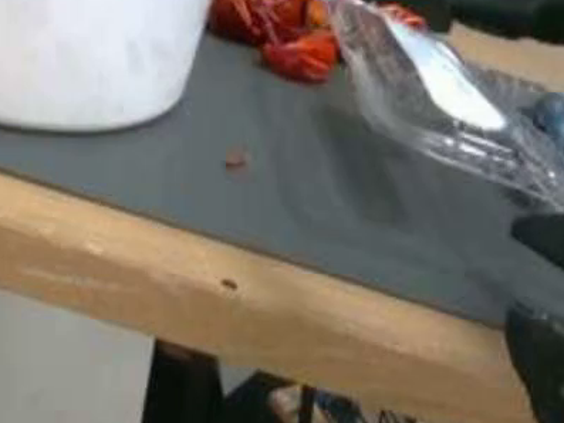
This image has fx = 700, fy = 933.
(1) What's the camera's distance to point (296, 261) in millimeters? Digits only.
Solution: 280
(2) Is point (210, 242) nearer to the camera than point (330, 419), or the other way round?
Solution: point (210, 242)
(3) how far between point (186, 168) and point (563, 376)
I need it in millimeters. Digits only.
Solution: 220
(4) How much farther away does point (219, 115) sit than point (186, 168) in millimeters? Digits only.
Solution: 62
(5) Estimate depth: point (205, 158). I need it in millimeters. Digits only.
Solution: 327
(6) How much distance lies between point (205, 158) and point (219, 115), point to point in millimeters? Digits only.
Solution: 51
